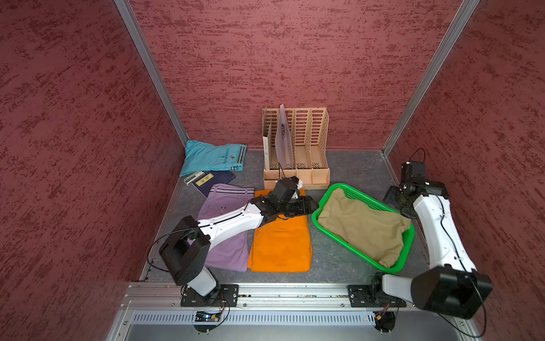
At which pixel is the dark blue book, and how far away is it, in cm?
(204, 185), 105.3 cm
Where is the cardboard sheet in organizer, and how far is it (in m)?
(266, 140), 0.864 m
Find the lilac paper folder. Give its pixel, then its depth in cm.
(284, 151), 120.1 cm
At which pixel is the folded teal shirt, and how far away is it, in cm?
(200, 157), 115.5 cm
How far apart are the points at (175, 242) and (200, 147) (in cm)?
83.6
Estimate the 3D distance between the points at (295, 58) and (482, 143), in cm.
73.1
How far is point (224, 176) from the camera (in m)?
1.091
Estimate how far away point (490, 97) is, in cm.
66.0
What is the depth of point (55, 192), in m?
0.515
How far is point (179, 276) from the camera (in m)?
0.431
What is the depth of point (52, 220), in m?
0.511
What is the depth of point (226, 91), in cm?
97.2
